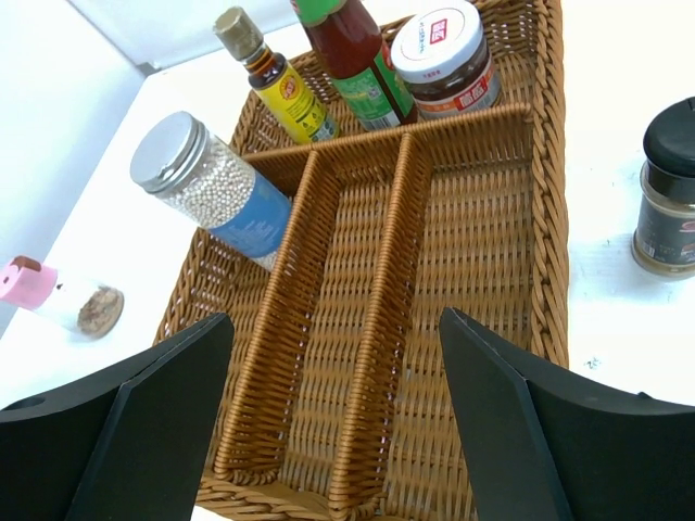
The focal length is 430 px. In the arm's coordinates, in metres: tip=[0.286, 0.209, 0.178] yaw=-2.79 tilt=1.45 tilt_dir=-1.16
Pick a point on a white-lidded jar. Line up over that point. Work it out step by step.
White-lidded jar: at (440, 51)
Where the gripper would land: (457, 410)
Offset right in the image ~ 0.048 m (measured parallel to the ground, though from here the point appears left of the landing spot)
Offset up in the image ~ 0.194 m
Image right, in the arm's axes = (cos(yaw), sin(yaw)) = (cos(-2.79), sin(-2.79)) = (-0.939, -0.344)
Image up, in the arm's axes = (-sin(yaw), cos(yaw)) = (0.344, -0.939)
Move = offset right * image right + offset up * image up = 0.048 * (-0.939, -0.344) + 0.194 * (0.344, -0.939) = (0.022, -0.199) m
Goal = tip + move = (0.286, 0.209) + (0.022, -0.199) = (0.308, 0.010) m
Length of the move = sqrt(0.022**2 + (-0.199)**2) = 0.200 m
Lined up to begin with (within 0.02 m)? 0.200 >= 0.02, so no
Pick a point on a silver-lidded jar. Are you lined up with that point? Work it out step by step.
Silver-lidded jar: at (181, 163)
Where the gripper would land: (457, 410)
Offset right in the image ~ -0.109 m
Offset up in the image ~ 0.129 m
Image right, in the arm's axes = (cos(yaw), sin(yaw)) = (cos(-2.79), sin(-2.79)) = (-0.939, -0.344)
Image up, in the arm's axes = (-sin(yaw), cos(yaw)) = (0.344, -0.939)
Move = offset right * image right + offset up * image up = -0.109 * (-0.939, -0.344) + 0.129 * (0.344, -0.939) = (0.147, -0.084) m
Goal = tip + move = (0.286, 0.209) + (0.147, -0.084) = (0.433, 0.125) m
Length of the move = sqrt(0.147**2 + (-0.084)**2) = 0.169 m
Lined up (within 0.02 m)? 0.169 >= 0.02, so no
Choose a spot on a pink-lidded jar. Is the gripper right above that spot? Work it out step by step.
Pink-lidded jar: at (80, 304)
Where the gripper would land: (457, 410)
Offset right in the image ~ -0.377 m
Offset up in the image ~ 0.147 m
Image right, in the arm's axes = (cos(yaw), sin(yaw)) = (cos(-2.79), sin(-2.79)) = (-0.939, -0.344)
Image up, in the arm's axes = (-sin(yaw), cos(yaw)) = (0.344, -0.939)
Move = offset right * image right + offset up * image up = -0.377 * (-0.939, -0.344) + 0.147 * (0.344, -0.939) = (0.405, -0.008) m
Goal = tip + move = (0.286, 0.209) + (0.405, -0.008) = (0.691, 0.201) m
Length of the move = sqrt(0.405**2 + (-0.008)**2) = 0.405 m
Lined up (within 0.02 m)? 0.405 >= 0.02, so no
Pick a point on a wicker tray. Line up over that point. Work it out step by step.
Wicker tray: at (424, 217)
Where the gripper would land: (457, 410)
Offset right in the image ~ -0.003 m
Offset up in the image ~ 0.144 m
Image right, in the arm's axes = (cos(yaw), sin(yaw)) = (cos(-2.79), sin(-2.79)) = (-0.939, -0.344)
Image up, in the arm's axes = (-sin(yaw), cos(yaw)) = (0.344, -0.939)
Move = offset right * image right + offset up * image up = -0.003 * (-0.939, -0.344) + 0.144 * (0.344, -0.939) = (0.052, -0.134) m
Goal = tip + move = (0.286, 0.209) + (0.052, -0.134) = (0.338, 0.075) m
Length of the move = sqrt(0.052**2 + (-0.134)**2) = 0.144 m
Lined up to begin with (within 0.02 m)? 0.144 >= 0.02, so no
